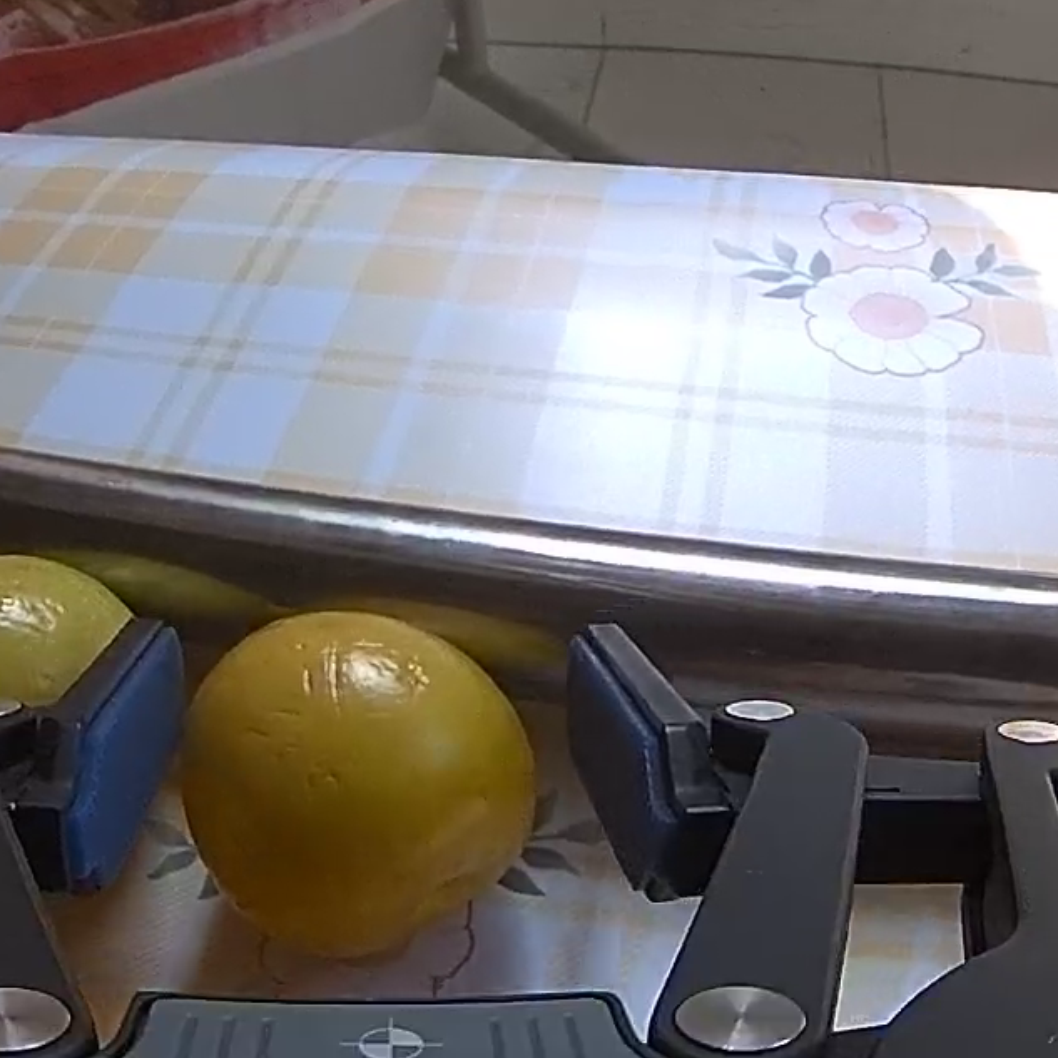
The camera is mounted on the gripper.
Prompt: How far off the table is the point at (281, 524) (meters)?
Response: 0.028 metres

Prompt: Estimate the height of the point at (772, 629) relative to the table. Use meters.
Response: 0.024 metres

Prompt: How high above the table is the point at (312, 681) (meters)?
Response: 0.042 metres

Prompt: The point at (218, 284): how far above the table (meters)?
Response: 0.000 metres

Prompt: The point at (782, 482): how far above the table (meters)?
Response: 0.000 metres

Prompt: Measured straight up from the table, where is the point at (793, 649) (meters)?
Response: 0.022 metres

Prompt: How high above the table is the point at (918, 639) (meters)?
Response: 0.025 metres

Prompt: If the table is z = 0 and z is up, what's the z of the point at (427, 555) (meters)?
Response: 0.027 metres

